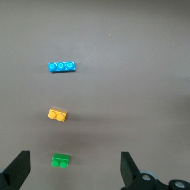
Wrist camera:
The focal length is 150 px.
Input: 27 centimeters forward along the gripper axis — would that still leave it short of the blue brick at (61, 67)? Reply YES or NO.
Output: YES
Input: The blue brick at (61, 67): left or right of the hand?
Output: left
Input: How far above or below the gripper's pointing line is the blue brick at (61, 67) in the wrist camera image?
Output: 13.3 centimeters up
